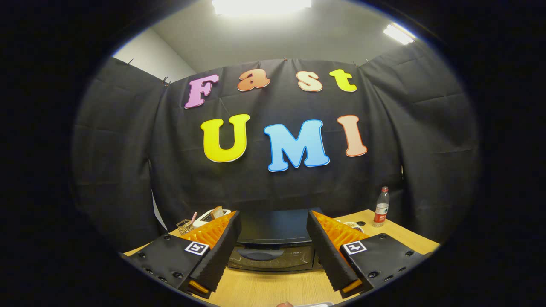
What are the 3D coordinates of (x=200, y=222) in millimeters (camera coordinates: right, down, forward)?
(-274, 274, 377)

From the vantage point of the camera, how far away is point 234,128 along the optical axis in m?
0.728

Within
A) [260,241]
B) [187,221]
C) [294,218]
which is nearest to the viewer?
[260,241]

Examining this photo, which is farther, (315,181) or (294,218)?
(315,181)

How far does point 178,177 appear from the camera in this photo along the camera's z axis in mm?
673

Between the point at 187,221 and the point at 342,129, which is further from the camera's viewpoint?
the point at 342,129

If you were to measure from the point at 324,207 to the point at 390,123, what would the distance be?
0.753 metres

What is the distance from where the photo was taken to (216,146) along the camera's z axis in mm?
711

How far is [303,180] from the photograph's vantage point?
707mm

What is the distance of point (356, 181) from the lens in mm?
708

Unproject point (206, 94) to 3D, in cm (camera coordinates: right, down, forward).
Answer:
(-48.0, -47.3, 75.4)

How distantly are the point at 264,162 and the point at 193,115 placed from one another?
0.578m

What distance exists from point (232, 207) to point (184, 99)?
89.1 cm

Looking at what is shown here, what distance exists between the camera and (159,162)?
659mm

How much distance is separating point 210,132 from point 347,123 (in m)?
0.811

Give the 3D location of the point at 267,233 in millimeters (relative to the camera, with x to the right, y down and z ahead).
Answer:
(-26, 240, 309)

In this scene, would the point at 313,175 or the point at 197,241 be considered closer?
the point at 197,241

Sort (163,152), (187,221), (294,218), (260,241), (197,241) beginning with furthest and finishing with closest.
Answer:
(163,152)
(187,221)
(294,218)
(260,241)
(197,241)

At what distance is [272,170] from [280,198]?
0.175 meters

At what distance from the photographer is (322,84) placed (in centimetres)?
76.9

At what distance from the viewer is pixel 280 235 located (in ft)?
0.976

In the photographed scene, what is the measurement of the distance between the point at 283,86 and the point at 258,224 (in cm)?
84.3

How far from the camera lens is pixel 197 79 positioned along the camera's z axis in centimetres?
76.6
